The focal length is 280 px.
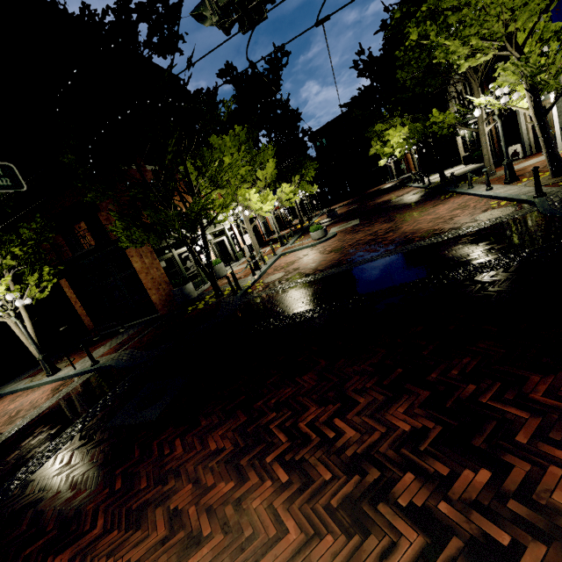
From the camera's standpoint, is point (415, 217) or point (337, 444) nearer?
point (337, 444)

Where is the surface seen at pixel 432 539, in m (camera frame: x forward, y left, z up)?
(2.06, -1.11, -1.89)

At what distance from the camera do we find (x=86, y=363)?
1063cm

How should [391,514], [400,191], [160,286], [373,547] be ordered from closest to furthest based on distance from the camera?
1. [373,547]
2. [391,514]
3. [160,286]
4. [400,191]

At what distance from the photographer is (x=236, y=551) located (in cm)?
250

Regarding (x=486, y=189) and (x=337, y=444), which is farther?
(x=486, y=189)

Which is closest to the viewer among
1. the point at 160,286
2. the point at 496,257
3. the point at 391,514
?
the point at 391,514

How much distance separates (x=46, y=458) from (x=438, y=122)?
746 inches

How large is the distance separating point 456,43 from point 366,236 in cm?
693

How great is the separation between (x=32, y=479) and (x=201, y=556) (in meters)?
4.36

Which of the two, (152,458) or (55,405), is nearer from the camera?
(152,458)

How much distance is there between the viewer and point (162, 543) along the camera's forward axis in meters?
2.84

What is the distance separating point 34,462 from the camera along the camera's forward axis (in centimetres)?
539

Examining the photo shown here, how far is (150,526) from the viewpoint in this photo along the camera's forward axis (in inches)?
121

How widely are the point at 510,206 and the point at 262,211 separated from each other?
1132 cm

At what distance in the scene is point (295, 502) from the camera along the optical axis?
2701 mm

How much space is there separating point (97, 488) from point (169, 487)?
4.47 ft

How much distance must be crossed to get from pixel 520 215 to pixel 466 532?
8.43m

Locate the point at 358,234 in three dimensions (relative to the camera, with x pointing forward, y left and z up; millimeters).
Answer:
(14117, -3904, 2316)

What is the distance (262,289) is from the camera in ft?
37.2

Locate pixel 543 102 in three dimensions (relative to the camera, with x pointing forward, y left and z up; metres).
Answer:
(13.86, -12.97, 8.81)

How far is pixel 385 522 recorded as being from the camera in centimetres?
227

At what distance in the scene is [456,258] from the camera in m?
6.61
